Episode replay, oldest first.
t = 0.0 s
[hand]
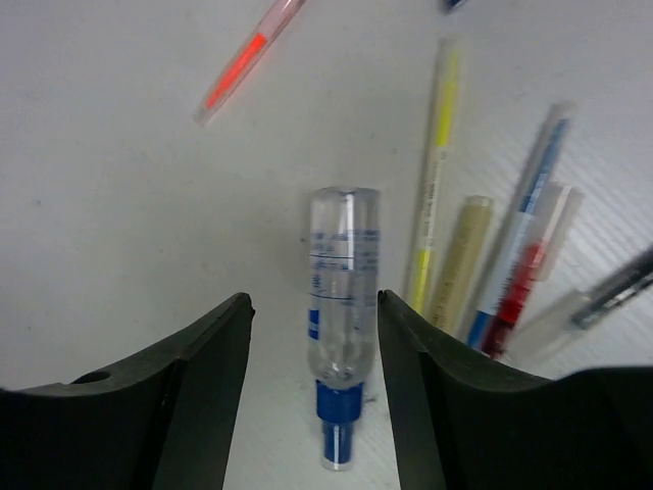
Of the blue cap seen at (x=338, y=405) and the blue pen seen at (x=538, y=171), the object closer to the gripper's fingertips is the blue cap.
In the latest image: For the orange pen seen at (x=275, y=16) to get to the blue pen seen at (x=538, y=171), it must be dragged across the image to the right.
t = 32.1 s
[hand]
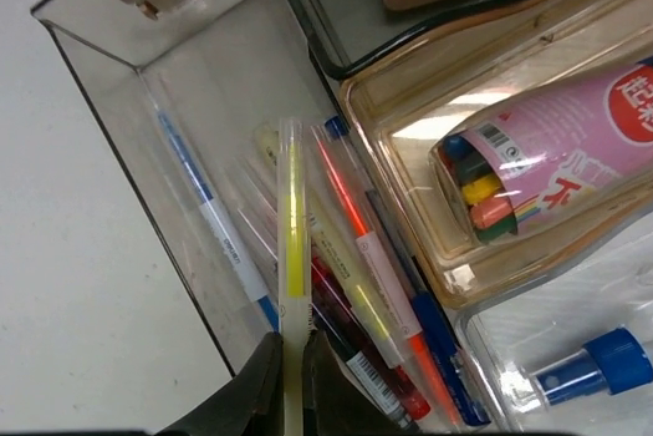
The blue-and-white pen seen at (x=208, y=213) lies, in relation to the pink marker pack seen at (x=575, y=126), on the left side of it in the image.
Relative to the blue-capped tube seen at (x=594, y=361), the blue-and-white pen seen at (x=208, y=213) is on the left in the image.
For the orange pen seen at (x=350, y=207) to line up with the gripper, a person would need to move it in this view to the left.
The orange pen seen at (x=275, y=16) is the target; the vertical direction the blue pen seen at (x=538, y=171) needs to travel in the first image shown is up.
